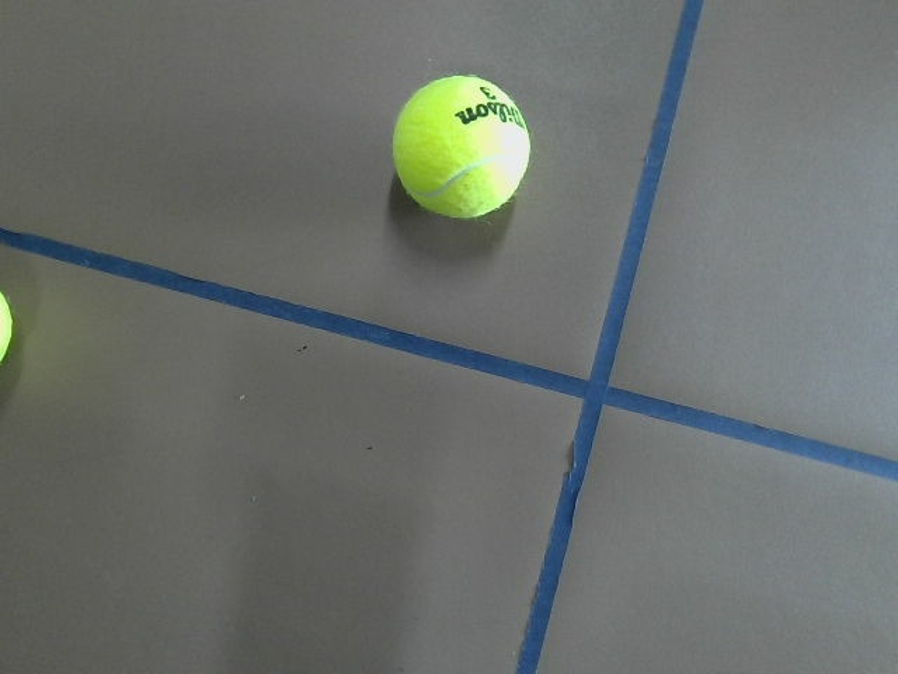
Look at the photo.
[request] Estimate how far from the lens the ball located at <459, 134> is. Measure in centimetres.
[reply] 29.6 centimetres
[request] Give your best guess for how wide the ball located at <459, 134> is. Measure in centimetres.
[reply] 6.5 centimetres
